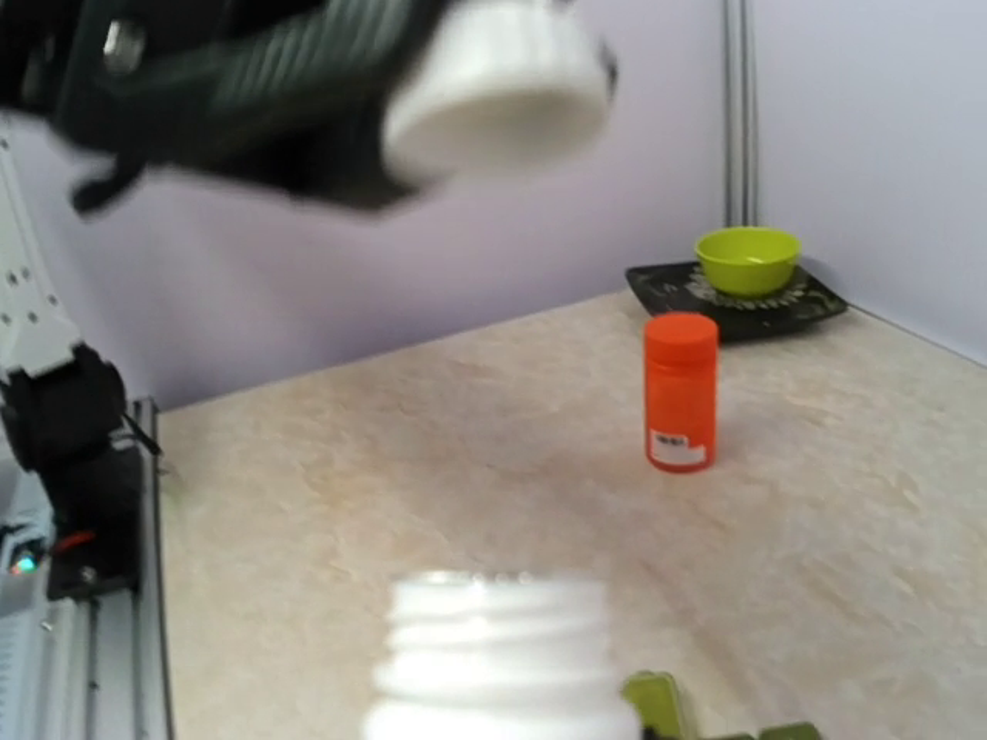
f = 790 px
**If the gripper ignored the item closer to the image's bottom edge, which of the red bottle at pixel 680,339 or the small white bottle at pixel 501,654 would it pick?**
the red bottle

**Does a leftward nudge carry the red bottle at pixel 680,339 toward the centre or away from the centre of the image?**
toward the centre

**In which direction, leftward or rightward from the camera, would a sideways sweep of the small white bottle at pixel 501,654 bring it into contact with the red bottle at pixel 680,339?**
rightward

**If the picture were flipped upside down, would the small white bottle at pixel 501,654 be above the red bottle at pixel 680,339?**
yes

